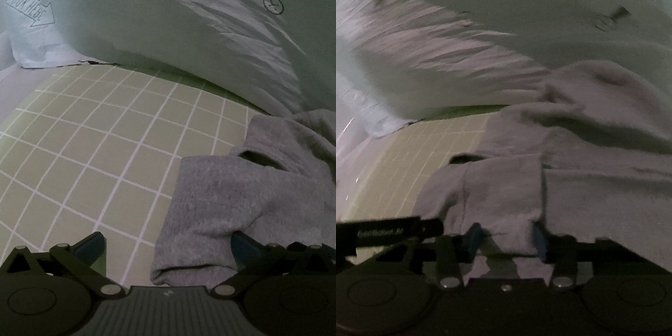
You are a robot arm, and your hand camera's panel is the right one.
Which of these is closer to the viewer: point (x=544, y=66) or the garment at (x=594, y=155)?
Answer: garment at (x=594, y=155)
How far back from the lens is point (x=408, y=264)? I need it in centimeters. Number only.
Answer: 6
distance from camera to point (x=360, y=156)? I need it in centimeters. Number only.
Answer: 46
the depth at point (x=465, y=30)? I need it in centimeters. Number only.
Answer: 22
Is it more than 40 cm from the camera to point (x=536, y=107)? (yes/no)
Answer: no
